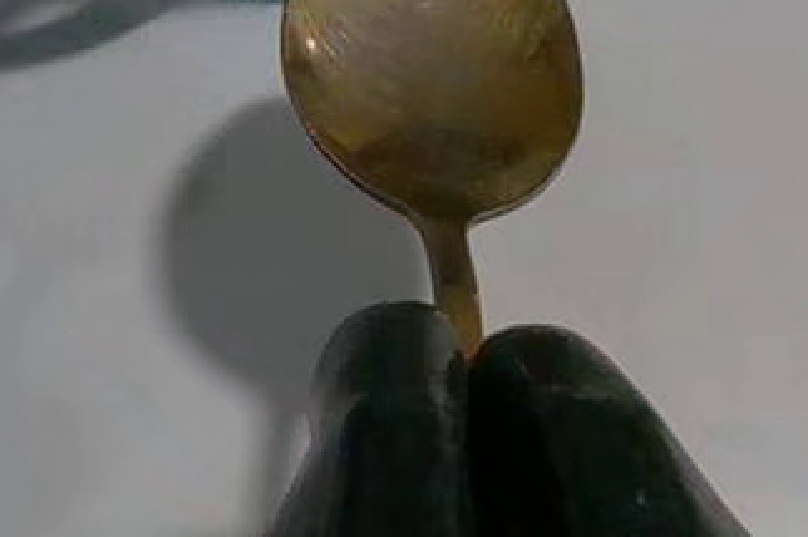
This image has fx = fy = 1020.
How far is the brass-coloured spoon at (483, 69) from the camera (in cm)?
14.0
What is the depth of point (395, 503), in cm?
6.6
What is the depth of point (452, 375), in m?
0.09
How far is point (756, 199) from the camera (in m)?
0.16
